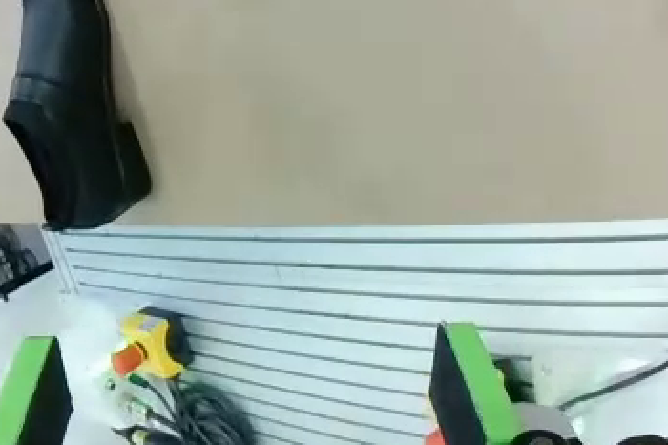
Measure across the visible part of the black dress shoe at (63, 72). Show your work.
Actual span ≈ 8.8 cm
Opposite edges: (11, 86), (109, 61)
Span in the image = √((109 - 11)² + (86 - 61)²) = 101 px
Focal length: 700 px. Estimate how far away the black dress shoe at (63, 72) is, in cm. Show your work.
Depth = focal length · actual span / span in the image = 700 · 8.8 / 101 = 61.0 cm
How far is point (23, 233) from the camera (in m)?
3.092
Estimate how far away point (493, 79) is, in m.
0.372
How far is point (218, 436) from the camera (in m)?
0.939
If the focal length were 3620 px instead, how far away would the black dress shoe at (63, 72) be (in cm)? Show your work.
Depth = focal length · actual span / span in the image = 3620 · 8.8 / 101 = 315.4 cm
